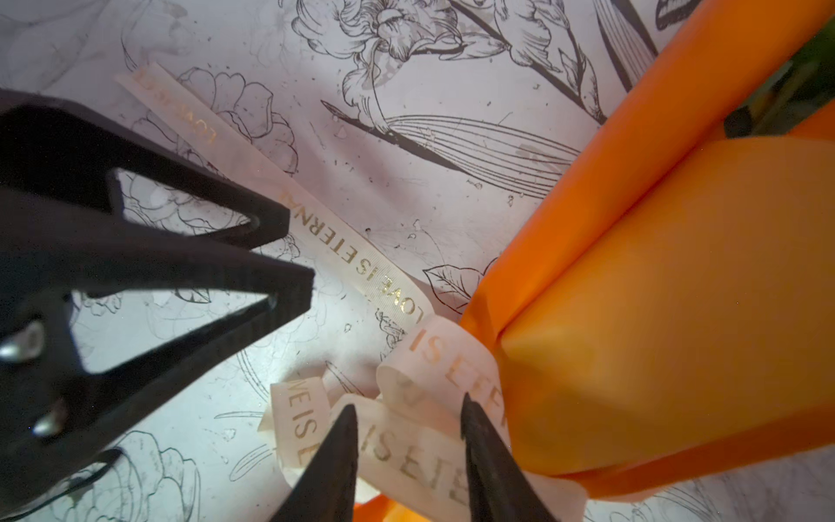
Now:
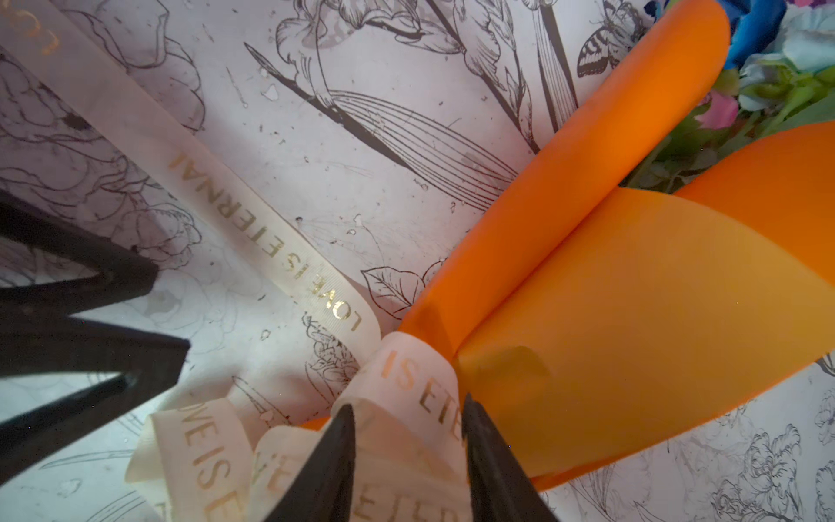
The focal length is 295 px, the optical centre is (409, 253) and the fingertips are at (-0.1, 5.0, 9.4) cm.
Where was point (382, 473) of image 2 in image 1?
[423, 439]
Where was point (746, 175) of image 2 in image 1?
out of view
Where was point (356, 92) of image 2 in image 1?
[408, 114]
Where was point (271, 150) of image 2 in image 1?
[343, 178]
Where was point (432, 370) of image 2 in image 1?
[462, 348]
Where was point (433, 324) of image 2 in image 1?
[482, 313]
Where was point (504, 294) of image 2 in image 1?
[550, 278]
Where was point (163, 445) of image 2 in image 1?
[275, 404]
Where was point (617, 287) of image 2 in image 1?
[677, 256]
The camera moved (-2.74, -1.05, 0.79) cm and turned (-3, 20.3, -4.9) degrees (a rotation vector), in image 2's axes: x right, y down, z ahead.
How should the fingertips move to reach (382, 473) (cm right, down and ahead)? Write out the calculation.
Match in image 1: (423, 439)
Lens distortion: small
Corrected for the turn = (423, 439) rotated by (3, -20.3, 4.9) degrees = (301, 424)
Disparity in x = 301 − 382 = -81 px
Pixels from centre = 301 − 409 = -108 px
Depth = (focal length × move right − pixels from centre × move ahead) ÷ disparity = (295 × (-2.74) − (-108) × 0.79) ÷ (-81) = (-808.3 − (-85.32)) ÷ (-81) = -722.98 ÷ (-81) = 8.9 cm
Right of the camera ≈ -0.8 cm
Down from the camera ≈ 6.3 cm
Offset = (right, down, depth) − fingertips = (-0.8, 6.3, 8.9) − (-0.1, 5.0, 9.4) = (-0.7, 1.3, -0.5) cm
Between the fingers? yes
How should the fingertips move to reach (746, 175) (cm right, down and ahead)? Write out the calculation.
Match in image 1: out of view, so can't triangulate
Depth by eye ≈ 11.6 cm
Right of the camera ≈ 13.3 cm
Down from the camera ≈ -2.9 cm
Offset = (right, down, depth) − fingertips = (13.3, -2.9, 11.6) − (-0.1, 5.0, 9.4) = (13.4, -7.9, 2.2) cm
Between the fingers? no
